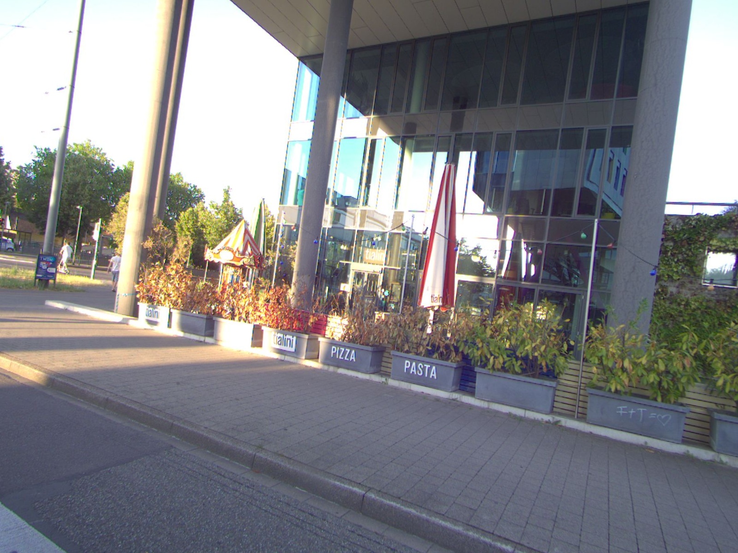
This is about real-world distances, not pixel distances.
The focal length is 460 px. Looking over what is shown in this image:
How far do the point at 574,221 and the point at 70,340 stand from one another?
43.4 ft

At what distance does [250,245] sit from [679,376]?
9.44m

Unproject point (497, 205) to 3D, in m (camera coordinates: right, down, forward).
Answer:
(4.17, -2.20, 15.07)

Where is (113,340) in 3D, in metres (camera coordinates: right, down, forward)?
(-4.51, 1.09, 7.81)

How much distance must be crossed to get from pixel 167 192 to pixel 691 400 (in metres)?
13.4

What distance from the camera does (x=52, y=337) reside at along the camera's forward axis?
738 cm

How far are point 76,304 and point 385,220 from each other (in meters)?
10.4

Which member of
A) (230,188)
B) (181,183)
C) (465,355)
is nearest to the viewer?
(465,355)

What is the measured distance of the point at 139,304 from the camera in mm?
9726

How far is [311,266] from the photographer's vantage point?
468 inches

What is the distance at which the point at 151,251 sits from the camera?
11860mm

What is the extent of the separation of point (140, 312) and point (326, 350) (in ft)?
22.6

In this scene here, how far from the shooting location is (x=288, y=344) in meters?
7.72

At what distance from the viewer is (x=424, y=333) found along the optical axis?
7048mm

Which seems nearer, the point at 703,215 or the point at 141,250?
the point at 141,250

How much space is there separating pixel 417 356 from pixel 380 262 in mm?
10727

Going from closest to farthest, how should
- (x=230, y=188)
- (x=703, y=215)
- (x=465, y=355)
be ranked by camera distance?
1. (x=465, y=355)
2. (x=703, y=215)
3. (x=230, y=188)

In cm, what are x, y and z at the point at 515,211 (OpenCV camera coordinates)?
(468, -200, 1487)

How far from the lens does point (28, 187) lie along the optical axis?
59182 mm

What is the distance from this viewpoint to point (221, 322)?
28.0 feet

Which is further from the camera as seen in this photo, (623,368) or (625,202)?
(625,202)

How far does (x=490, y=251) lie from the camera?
21.9ft
